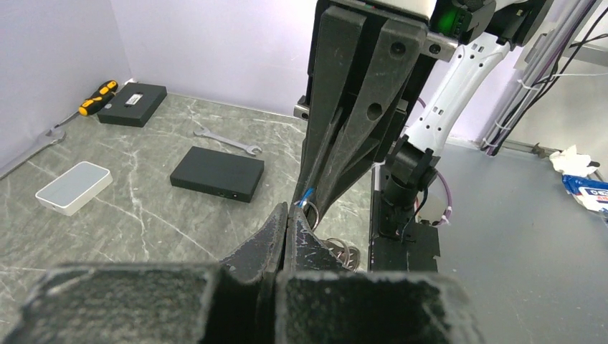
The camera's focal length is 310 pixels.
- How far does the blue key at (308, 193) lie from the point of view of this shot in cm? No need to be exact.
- 18 centimeters
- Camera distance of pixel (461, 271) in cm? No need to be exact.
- 53 centimeters
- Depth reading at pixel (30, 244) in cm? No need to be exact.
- 48 centimeters
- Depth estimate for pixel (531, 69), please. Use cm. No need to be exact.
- 66 centimeters
